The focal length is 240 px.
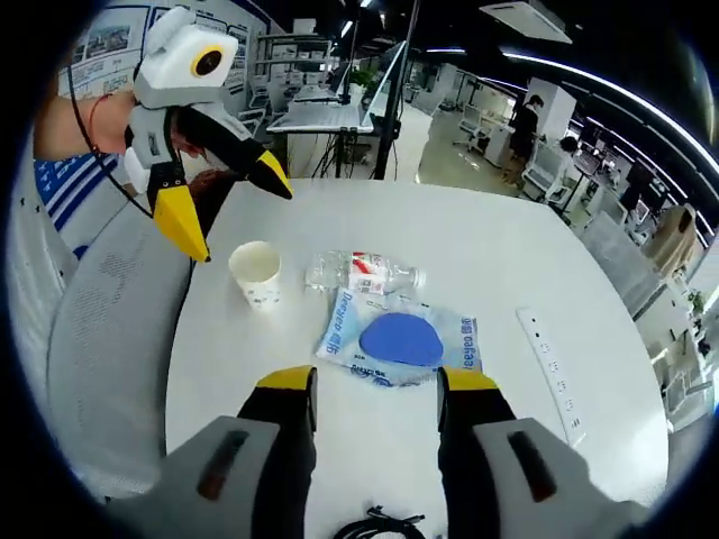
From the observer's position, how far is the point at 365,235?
1.497ft

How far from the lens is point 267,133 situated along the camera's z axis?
48.5 cm

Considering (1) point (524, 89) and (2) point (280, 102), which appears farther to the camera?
(1) point (524, 89)

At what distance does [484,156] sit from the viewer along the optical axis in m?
3.87

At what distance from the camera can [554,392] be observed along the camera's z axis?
0.26 m

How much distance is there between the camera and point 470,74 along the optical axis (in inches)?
152.65

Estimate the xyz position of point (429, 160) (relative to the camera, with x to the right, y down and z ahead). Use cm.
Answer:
(81.4, -143.7, 306.0)

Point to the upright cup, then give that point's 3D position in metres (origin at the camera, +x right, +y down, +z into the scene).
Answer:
[257, 273], at (-0.149, 0.015, 0.286)

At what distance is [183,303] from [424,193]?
61.0 cm

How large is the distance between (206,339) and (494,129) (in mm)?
4791

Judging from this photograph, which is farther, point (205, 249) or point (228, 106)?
point (228, 106)

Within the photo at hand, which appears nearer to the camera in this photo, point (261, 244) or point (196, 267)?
point (261, 244)

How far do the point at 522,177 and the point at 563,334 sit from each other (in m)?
2.78

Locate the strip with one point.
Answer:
(551, 371)

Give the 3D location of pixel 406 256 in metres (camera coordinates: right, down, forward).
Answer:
(0.063, -0.010, 0.433)

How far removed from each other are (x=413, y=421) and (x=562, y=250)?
0.70 metres

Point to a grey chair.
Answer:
(107,337)

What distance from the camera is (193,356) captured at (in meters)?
0.23

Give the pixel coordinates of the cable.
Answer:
(376, 526)

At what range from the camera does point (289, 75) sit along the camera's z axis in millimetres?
3396

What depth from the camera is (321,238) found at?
1.412 feet

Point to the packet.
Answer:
(401, 337)
